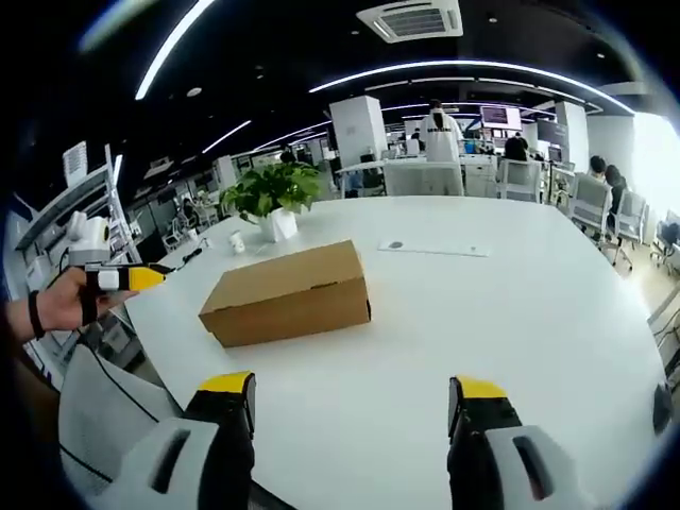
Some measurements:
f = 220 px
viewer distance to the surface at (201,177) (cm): 518.4
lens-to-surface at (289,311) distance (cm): 33.7
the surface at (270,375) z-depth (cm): 30.0
